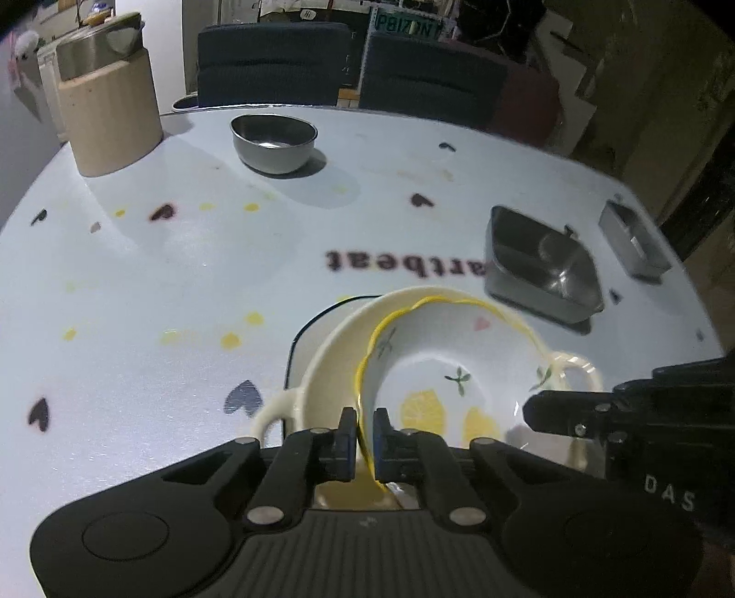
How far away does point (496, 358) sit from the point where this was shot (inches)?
About 8.5in from the camera.
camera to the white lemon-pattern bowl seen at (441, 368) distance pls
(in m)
Roughly 0.216m.
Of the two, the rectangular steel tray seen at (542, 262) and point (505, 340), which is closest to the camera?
point (505, 340)
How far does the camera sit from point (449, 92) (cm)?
Looks like 75.0cm.
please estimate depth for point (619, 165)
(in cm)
That's 208.5cm.
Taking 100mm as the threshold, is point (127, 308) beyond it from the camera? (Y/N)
Y.
